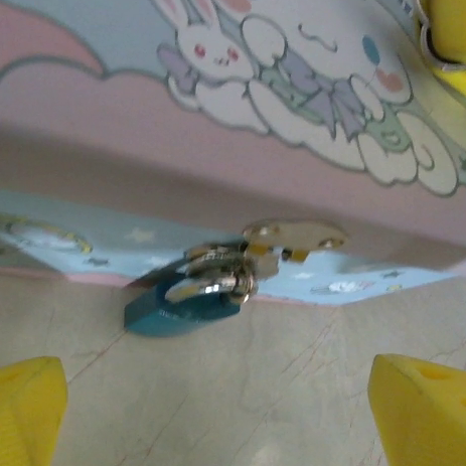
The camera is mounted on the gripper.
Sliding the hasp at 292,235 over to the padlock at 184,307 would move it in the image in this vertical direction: down.
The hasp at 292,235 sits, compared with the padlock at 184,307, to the right in the photo.
